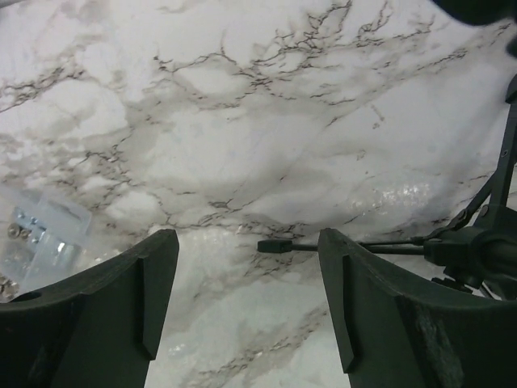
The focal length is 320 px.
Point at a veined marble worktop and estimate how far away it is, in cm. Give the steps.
Pixel: (242, 97)
Edge pixels: (56, 194), (474, 194)
Size in pixels = 474 - 56 = 418 px
Real size ~ 30.5 cm
Depth = focal length * real size / size in pixels = 320 * 30.5 / 418 = 23.3 cm
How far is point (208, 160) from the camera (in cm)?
23.2
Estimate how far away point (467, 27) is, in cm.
20.3
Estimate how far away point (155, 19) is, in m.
0.243
